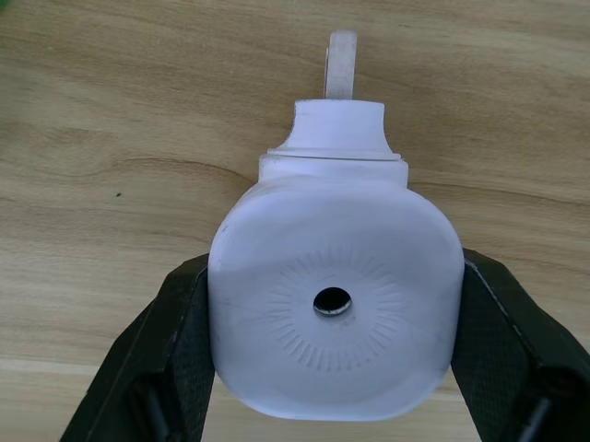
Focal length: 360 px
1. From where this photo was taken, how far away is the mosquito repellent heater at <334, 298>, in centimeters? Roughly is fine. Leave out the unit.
8
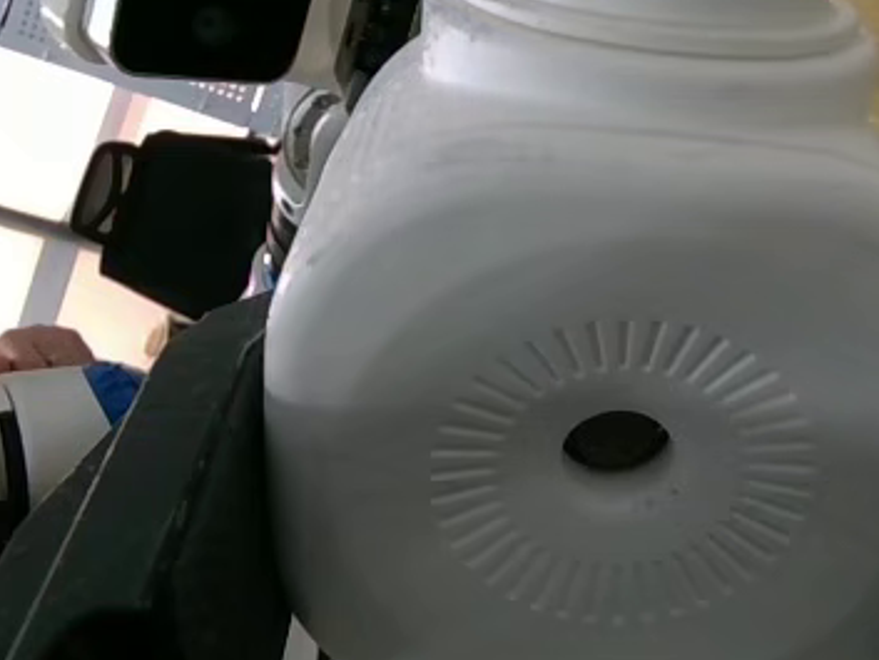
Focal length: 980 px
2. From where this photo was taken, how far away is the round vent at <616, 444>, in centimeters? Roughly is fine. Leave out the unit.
8
